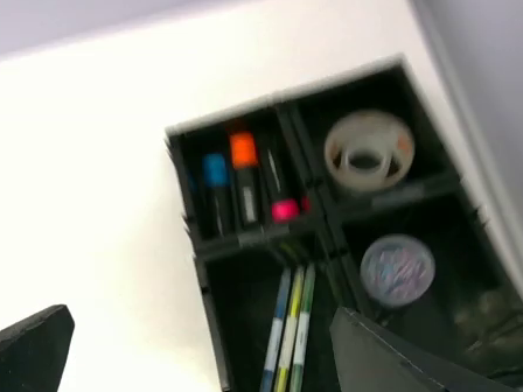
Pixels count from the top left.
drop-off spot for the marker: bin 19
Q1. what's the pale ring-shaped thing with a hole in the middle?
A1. a roll of tape

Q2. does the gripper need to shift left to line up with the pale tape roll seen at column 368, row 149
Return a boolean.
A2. False

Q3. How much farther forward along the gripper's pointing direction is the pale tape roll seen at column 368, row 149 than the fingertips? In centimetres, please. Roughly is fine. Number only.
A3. 32

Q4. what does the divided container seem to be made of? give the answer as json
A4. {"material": "plastic"}

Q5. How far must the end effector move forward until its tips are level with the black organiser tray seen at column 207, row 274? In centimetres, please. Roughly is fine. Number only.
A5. 16

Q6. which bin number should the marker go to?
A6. the marker should go to bin 19.

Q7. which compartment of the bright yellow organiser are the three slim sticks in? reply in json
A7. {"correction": "the organiser is black, not bright yellow", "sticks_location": "the near left compartment"}

